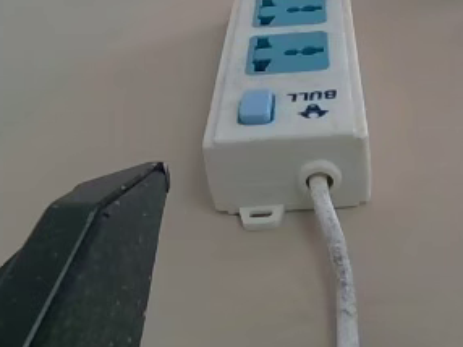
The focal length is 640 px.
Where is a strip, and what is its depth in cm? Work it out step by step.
Pixel: (290, 68)
Opposite edges: (212, 96), (360, 77)
Size in pixels = sqrt((360 - 212)**2 + (96 - 77)**2) = 149 px
Physical size ~ 5.4 cm
Distance from the camera = focal length * physical size / size in pixels = 640 * 5.4 / 149 = 23.2 cm
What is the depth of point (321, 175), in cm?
21.8
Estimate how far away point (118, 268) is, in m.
0.080
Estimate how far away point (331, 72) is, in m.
0.239
